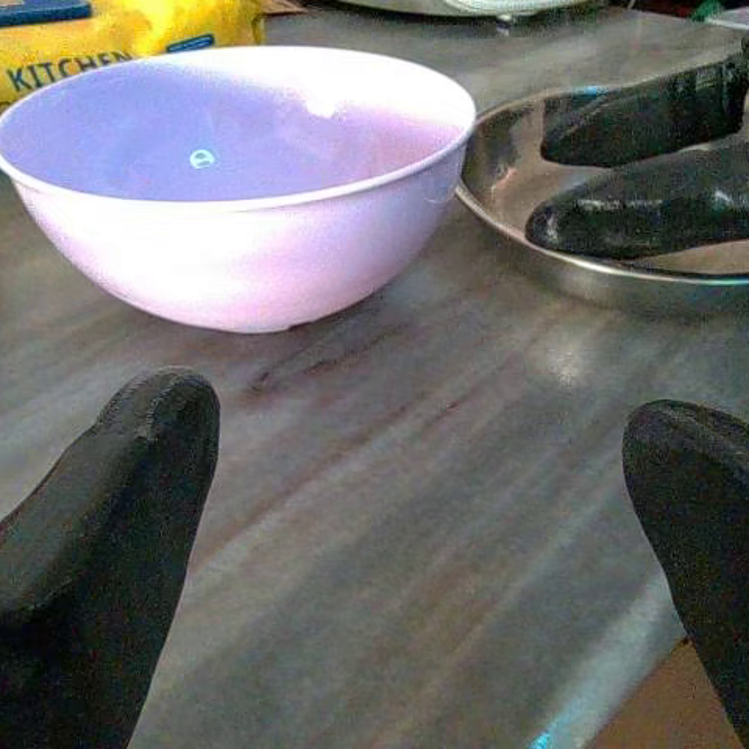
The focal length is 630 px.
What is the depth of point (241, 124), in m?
0.242
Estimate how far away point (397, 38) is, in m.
0.499
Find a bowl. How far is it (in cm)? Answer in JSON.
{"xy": [234, 188], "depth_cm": 23.9}
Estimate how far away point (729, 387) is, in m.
0.187
